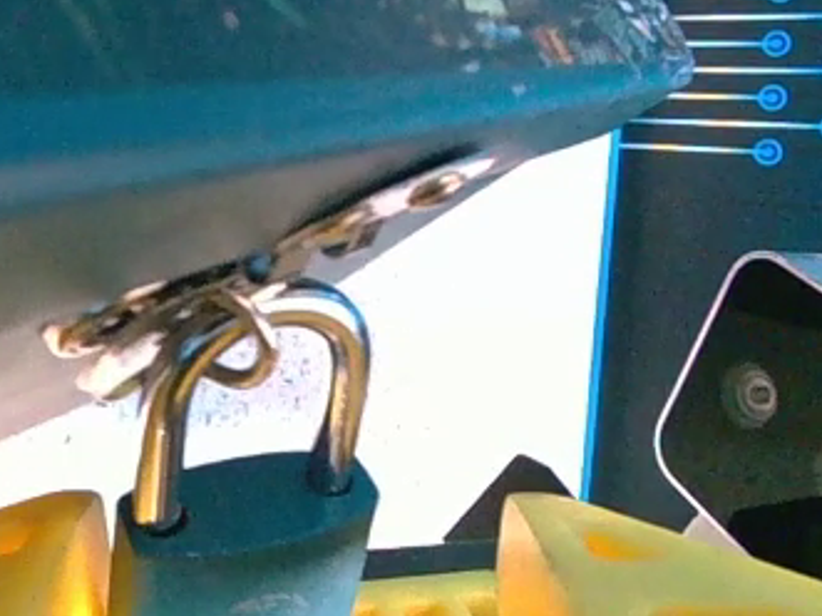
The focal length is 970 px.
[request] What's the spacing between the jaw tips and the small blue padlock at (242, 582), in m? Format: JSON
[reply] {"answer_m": 0.009}
